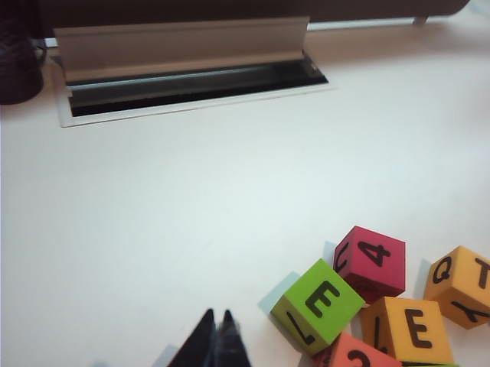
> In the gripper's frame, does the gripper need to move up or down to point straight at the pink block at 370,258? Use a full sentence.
To aim directly at the pink block at 370,258, the end effector must shift, in its own frame, down.
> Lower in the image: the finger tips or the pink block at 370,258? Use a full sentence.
In the image, the finger tips appear lower than the pink block at 370,258.
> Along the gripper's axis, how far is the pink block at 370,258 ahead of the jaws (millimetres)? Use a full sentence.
The gripper's remaining advance to be level with the pink block at 370,258 is 183 millimetres.
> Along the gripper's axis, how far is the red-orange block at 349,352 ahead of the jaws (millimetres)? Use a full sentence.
The gripper's remaining advance to be level with the red-orange block at 349,352 is 107 millimetres.
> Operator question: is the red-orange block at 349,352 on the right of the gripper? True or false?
True.
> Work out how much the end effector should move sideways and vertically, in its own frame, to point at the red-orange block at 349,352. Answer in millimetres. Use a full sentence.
Aligning the claw with the red-orange block at 349,352 in the gripper frame takes 83 millimetres right and 161 millimetres down.
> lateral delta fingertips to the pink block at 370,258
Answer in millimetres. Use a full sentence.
For the fingers to line up with the pink block at 370,258, the hand should shift 116 millimetres right.
